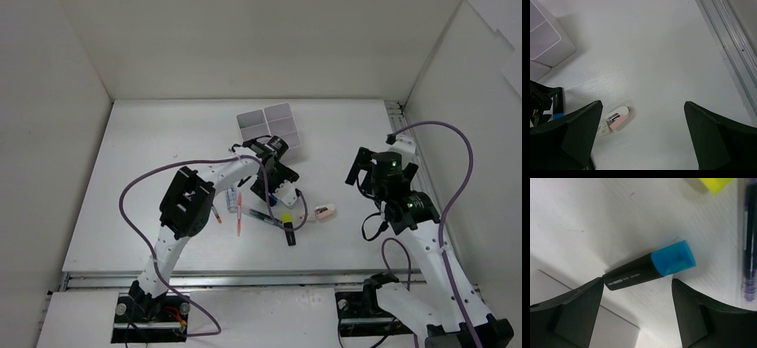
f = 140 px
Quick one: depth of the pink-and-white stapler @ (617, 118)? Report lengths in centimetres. 34.2 centimeters.
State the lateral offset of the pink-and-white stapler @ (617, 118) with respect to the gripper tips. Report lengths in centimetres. 6.2 centimeters left.
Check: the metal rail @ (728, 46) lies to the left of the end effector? Nope.
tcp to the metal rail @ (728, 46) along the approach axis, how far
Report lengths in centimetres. 24.8 centimeters.
